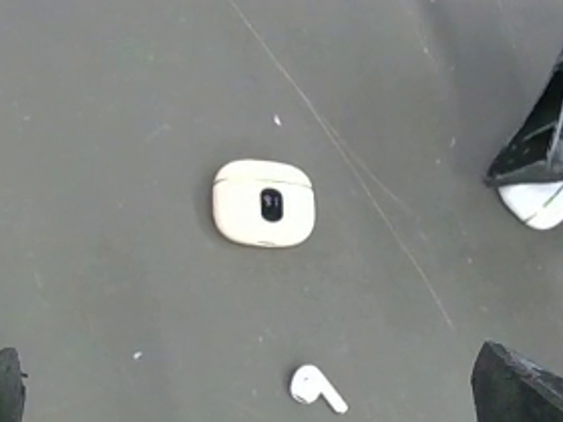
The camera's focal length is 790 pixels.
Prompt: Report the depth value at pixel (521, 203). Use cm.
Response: 47.2

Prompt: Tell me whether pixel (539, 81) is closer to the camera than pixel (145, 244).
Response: No

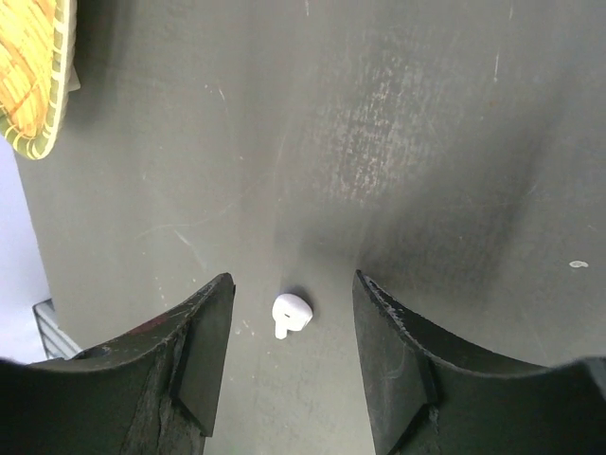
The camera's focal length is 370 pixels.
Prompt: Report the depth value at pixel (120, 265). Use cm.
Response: 27.6

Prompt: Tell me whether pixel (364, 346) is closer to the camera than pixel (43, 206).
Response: Yes

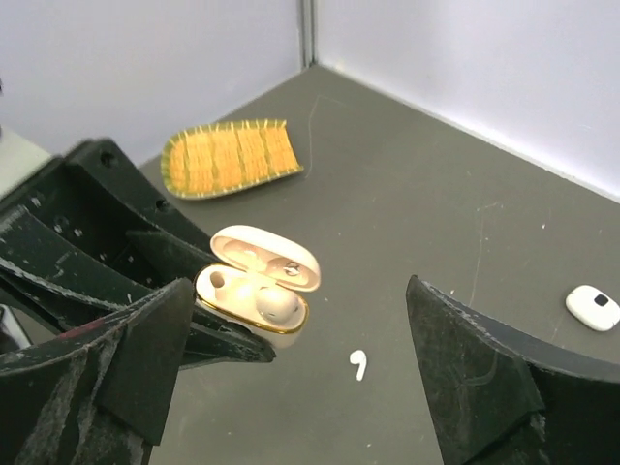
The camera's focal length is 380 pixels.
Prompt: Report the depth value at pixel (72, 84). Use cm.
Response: 54.4

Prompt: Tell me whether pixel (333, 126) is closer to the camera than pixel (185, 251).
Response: No

